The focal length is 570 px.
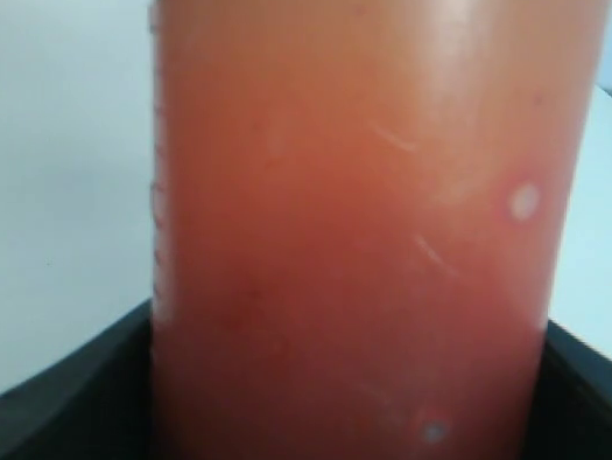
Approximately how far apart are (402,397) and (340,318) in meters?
0.02

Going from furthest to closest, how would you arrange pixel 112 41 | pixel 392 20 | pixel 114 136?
pixel 112 41
pixel 114 136
pixel 392 20

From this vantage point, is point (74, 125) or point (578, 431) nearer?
point (578, 431)

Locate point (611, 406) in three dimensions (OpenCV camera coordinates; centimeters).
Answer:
(4.2, 2.4, 7.9)

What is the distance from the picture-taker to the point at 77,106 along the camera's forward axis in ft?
1.37

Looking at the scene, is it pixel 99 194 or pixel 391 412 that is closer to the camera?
pixel 391 412

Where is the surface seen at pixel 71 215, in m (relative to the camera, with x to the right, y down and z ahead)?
(-0.141, -0.009, 0.353)

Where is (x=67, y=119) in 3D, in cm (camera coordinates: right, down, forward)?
(-16.7, -7.7, 40.7)

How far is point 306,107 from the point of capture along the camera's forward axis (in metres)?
0.07

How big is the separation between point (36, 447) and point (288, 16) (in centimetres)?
6.1

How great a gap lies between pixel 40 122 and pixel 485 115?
392 millimetres

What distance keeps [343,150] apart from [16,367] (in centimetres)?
26.9

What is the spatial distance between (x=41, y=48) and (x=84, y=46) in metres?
0.03

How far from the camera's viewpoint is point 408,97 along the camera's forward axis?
69 mm

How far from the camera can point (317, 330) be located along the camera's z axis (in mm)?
76

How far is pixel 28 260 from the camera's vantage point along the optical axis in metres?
0.33

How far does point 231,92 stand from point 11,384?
0.26 metres

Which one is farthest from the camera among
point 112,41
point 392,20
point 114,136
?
point 112,41

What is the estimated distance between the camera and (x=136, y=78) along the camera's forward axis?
0.45m

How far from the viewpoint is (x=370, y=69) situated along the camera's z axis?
0.07 metres

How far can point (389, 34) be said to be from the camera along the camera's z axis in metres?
0.07

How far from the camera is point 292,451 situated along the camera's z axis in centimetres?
6.3

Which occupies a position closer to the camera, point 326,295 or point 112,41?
point 326,295
